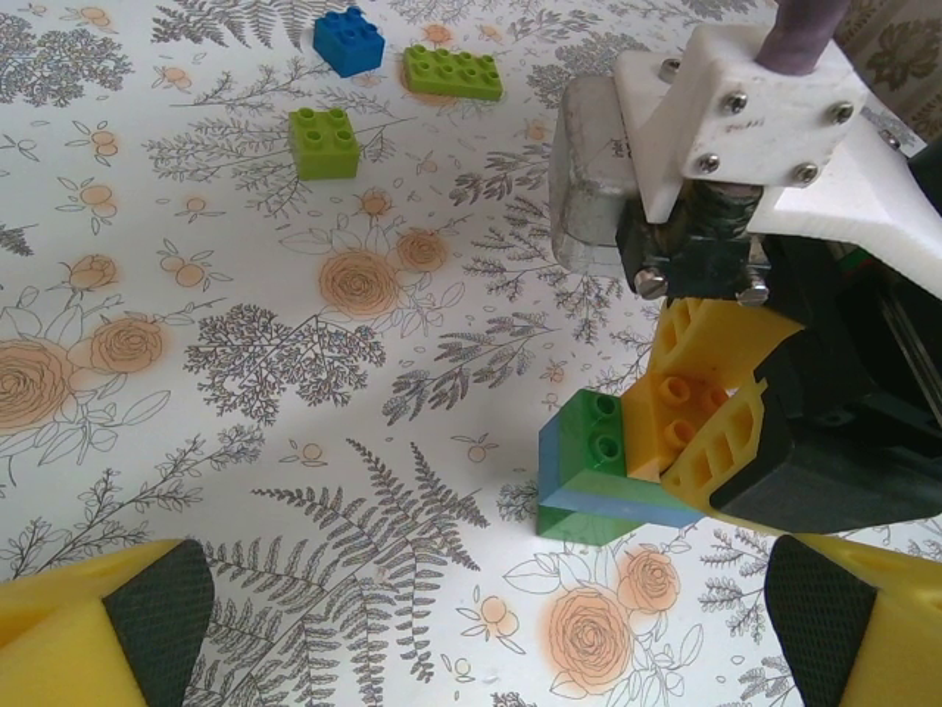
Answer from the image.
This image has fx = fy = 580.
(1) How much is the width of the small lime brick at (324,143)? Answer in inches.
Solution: About 1.3 in
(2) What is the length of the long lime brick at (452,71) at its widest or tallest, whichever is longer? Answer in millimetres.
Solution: About 66 mm
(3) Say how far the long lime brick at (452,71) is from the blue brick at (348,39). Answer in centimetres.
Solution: About 6.9 cm
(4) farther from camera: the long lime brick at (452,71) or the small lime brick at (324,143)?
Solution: The long lime brick
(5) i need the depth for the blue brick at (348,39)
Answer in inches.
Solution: About 13.5 in
